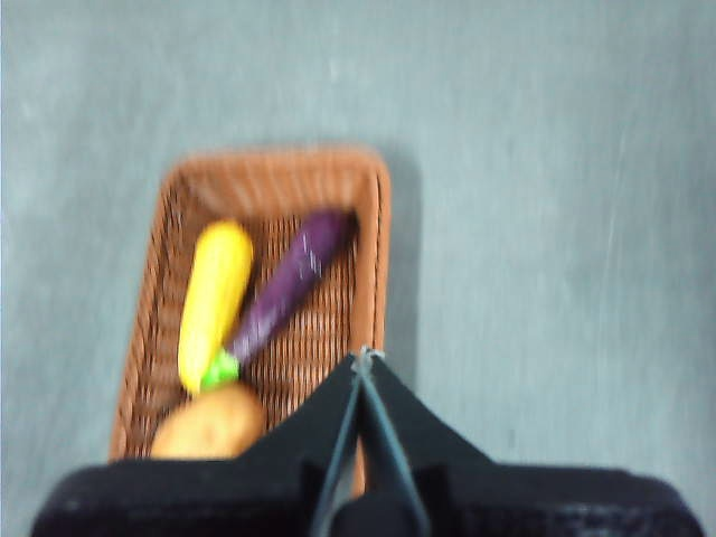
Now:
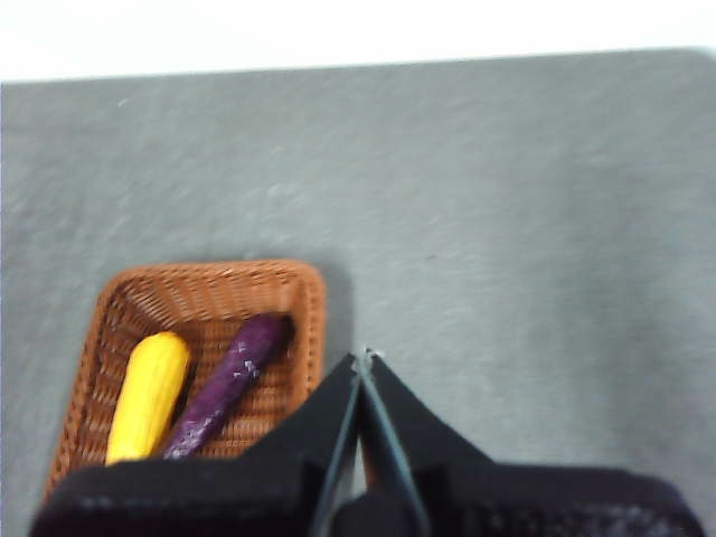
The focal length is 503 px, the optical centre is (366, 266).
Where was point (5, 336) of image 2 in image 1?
[77, 226]
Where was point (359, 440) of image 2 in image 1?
on the gripper
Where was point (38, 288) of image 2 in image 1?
[104, 178]
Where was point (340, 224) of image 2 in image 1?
[409, 108]
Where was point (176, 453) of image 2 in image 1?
[245, 345]
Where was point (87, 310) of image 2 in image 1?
[153, 201]
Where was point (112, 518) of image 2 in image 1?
on the gripper
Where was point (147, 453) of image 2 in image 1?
[217, 344]
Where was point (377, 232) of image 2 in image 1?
[450, 117]
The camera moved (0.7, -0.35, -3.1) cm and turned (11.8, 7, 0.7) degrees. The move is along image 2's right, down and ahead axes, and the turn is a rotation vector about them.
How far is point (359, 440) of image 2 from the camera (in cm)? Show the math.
Match in image 1: it moves with the camera, so can't triangulate
Estimated depth ≈ 12.0 cm
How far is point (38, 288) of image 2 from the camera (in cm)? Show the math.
Match in image 1: (104, 178)
Lens distortion: small
Corrected for the turn = (104, 178) rotated by (-11.8, -7, -0.7) degrees = (24, 284)
Shift in x = 24 − 38 = -14 px
Pixels from centre = 24 − 366 = -342 px
Depth = (focal length × move right − pixels from centre × move ahead) ÷ shift = (503 × 0.7 − (-342) × (-3.1)) ÷ (-14) = (352.1 − 1060.2) ÷ (-14) = -708.1 ÷ (-14) = 50.6 cm
